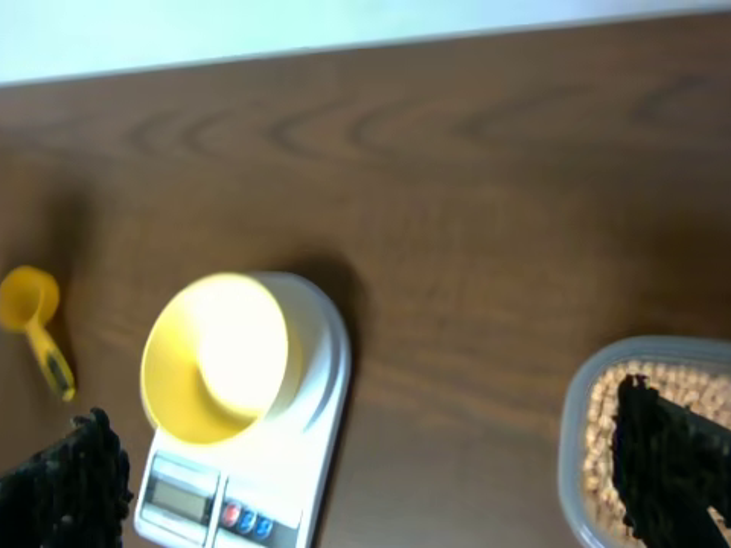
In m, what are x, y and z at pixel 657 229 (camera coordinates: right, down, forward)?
(0.204, -0.031, 0.349)

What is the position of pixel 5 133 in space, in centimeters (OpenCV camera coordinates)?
(-51.6, -20.2, 68.8)

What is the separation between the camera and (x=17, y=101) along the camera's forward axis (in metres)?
0.708

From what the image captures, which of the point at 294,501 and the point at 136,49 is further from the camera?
the point at 136,49

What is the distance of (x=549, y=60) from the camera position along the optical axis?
42.5cm

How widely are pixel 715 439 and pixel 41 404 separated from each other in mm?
568

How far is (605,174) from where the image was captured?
0.374 metres

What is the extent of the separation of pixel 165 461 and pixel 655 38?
521mm

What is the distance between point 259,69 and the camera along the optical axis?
548 millimetres

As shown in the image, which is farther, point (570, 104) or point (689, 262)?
point (570, 104)

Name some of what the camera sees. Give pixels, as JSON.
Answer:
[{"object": "clear tub", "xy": [724, 353]}]

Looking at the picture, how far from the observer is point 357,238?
1.404ft

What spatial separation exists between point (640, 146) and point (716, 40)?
10.6 centimetres

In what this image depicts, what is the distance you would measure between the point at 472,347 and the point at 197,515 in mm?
243

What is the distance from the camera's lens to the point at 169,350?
1.211 ft

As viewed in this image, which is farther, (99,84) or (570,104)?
(99,84)

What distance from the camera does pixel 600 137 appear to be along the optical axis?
1.267ft

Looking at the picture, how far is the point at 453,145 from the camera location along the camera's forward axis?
428mm
